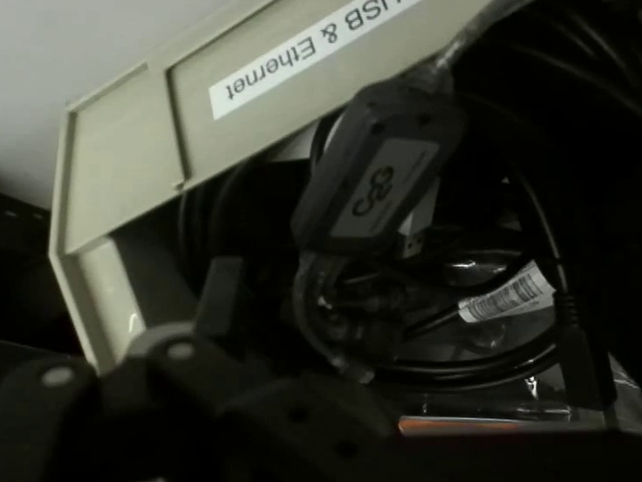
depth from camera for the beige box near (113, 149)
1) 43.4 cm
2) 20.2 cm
2)

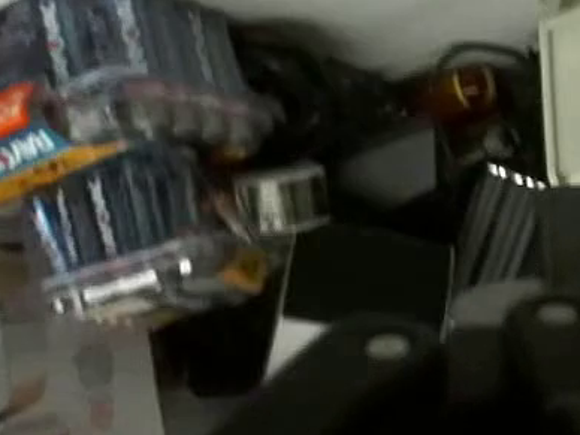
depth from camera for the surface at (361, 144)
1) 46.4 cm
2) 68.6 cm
1)

